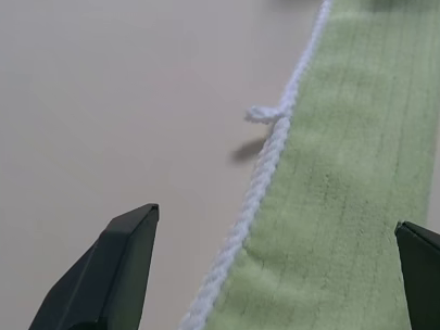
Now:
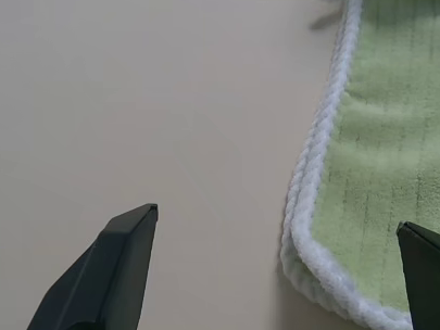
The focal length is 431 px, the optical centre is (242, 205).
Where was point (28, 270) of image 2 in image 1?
out of view
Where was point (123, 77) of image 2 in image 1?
[79, 112]
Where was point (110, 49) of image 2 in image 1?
[68, 84]
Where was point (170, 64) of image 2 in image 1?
[125, 102]
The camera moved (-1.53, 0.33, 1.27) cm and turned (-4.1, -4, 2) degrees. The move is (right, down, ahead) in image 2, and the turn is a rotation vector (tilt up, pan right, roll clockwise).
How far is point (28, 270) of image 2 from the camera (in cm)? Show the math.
Same point in image 1: out of view, so can't triangulate
Depth ≈ 22.9 cm
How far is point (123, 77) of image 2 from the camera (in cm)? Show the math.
Same point in image 1: (79, 112)
Lens distortion: small
Corrected for the turn = (79, 112) rotated by (4.1, 4, -2) degrees = (106, 87)
Parallax in x = 106 − 123 = -17 px
Pixels from centre = 106 − 242 = -136 px
Depth = (focal length × move right − pixels from centre × move ahead) ÷ parallax = (431 × (-1.53) − (-136) × 1.27) ÷ (-17) = (-659.43 − (-172.72)) ÷ (-17) = -486.71 ÷ (-17) = 28.6 cm
